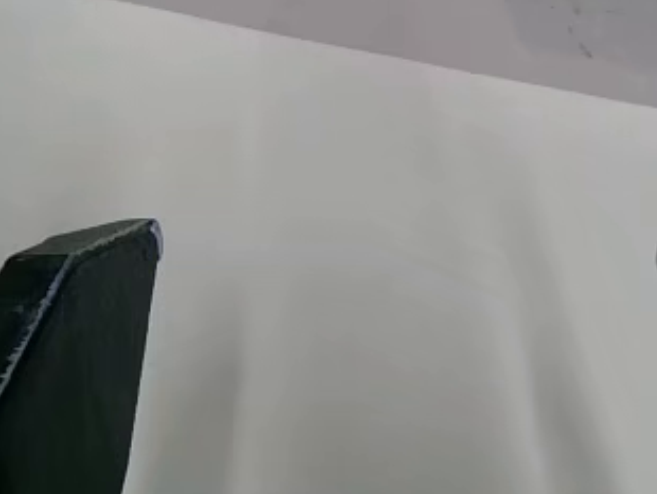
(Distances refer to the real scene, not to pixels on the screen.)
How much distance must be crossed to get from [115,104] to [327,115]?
6.3 cm

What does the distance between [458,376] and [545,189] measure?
8.4 centimetres

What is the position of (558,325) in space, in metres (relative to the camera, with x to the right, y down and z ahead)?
(0.063, 0.021, 0.229)

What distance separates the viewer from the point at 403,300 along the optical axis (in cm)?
21.7

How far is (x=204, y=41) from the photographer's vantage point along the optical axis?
25.5 cm

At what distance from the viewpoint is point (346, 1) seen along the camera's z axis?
0.959ft

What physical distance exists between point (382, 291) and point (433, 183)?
1.88 inches

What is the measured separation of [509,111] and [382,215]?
80mm

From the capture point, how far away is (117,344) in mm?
90

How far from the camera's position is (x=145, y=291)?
0.102 meters

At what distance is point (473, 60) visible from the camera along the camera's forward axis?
297 millimetres

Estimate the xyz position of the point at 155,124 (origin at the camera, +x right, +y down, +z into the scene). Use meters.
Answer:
(-0.047, -0.033, 0.228)

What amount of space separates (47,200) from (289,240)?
0.196 feet

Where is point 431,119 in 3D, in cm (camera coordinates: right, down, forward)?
(3.3, -4.1, 26.8)

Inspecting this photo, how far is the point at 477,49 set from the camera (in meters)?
0.302

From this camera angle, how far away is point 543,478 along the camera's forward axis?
7.77 inches

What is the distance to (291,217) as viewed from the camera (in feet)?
0.729

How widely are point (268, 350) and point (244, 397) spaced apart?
0.045 feet
